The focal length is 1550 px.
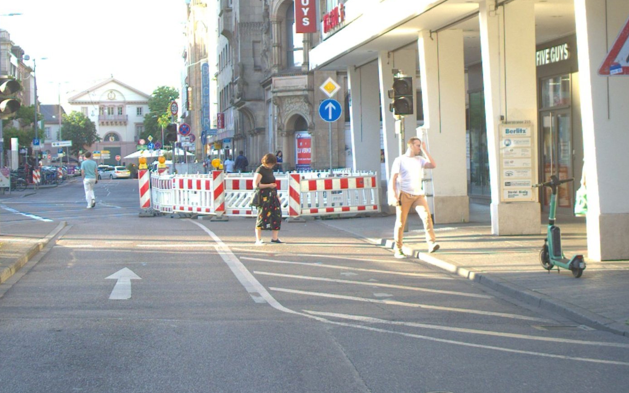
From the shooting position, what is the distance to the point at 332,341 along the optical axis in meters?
13.4

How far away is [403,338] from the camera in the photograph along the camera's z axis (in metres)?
13.8

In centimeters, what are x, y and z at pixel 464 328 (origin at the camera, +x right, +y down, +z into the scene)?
(143, 124, 1481)

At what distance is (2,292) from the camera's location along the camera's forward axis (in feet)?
57.6

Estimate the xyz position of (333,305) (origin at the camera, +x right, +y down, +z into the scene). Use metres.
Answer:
(0.21, 1.17, 16.93)

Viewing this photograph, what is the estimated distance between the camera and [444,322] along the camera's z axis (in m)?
15.4

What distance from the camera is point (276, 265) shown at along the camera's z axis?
22367 mm

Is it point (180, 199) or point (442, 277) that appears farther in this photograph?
point (180, 199)

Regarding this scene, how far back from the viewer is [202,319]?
1519 cm

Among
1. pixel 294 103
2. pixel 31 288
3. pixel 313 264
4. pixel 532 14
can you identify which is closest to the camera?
pixel 31 288

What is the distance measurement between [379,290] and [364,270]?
10.7 feet

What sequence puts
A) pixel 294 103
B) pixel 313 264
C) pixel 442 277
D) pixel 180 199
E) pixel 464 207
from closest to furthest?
pixel 442 277 → pixel 313 264 → pixel 464 207 → pixel 180 199 → pixel 294 103

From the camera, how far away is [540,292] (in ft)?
58.8

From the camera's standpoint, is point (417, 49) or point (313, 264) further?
point (417, 49)

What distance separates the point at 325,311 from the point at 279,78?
2342 inches

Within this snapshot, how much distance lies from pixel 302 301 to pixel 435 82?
16.8 metres

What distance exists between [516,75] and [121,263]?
8354 millimetres

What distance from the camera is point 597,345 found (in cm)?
1338

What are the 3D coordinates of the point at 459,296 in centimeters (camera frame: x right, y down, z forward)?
(170, 116, 1817)

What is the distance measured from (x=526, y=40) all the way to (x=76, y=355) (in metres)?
16.5

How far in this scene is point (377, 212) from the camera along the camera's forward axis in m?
38.4

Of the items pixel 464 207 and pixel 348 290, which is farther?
pixel 464 207

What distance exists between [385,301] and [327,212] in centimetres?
2052
